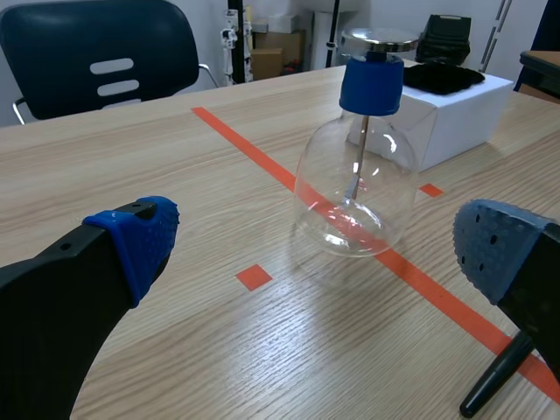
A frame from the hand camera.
As far as I can tell, the point at column 246, row 166 is 0.379 metres from the camera.
The direct distance between the point at column 246, row 166 and the point at column 512, row 332 works out to 0.279 metres.
From the lens, the point at column 15, row 54 is about 0.708 metres away.
